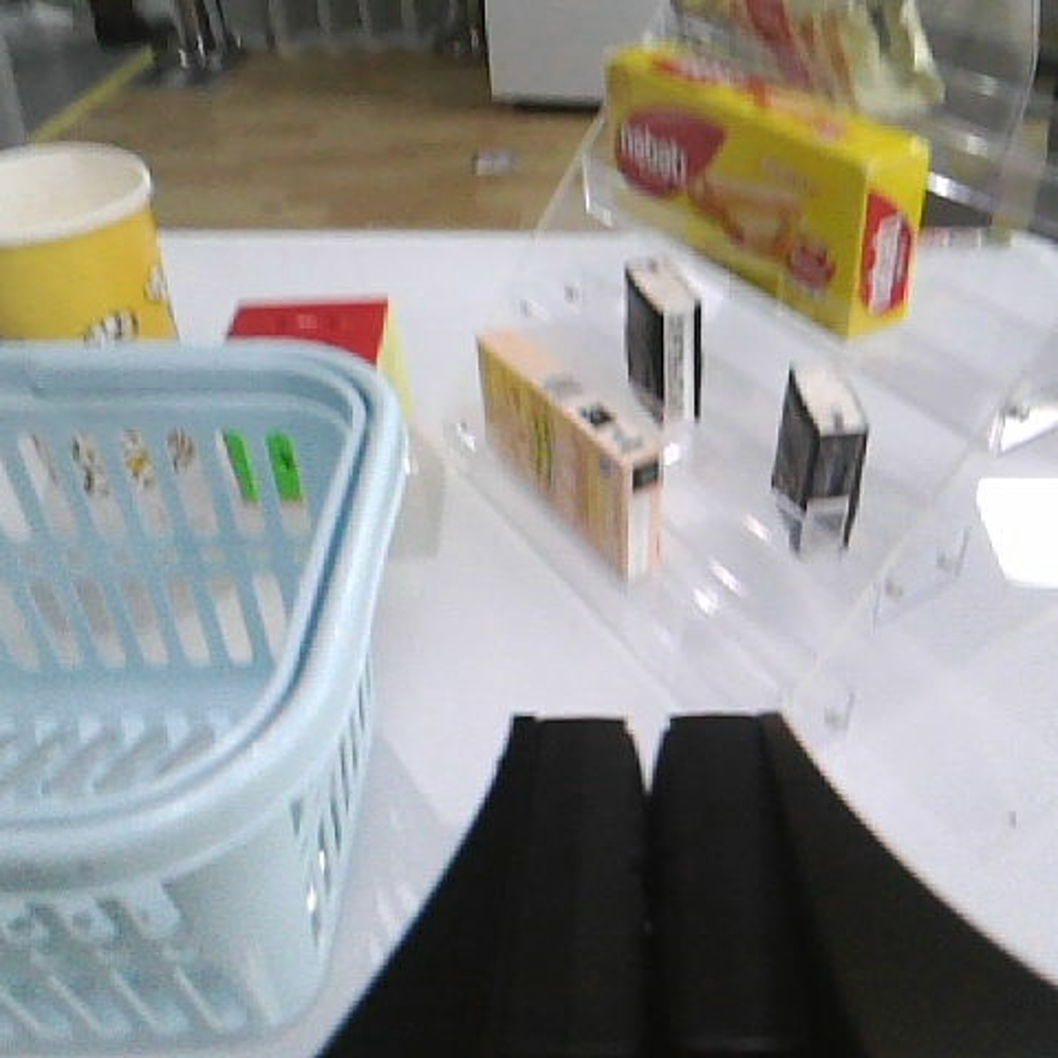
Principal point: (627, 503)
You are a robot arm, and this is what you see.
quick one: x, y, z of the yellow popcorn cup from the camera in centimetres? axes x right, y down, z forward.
(-28.1, -12.3, 52.8)

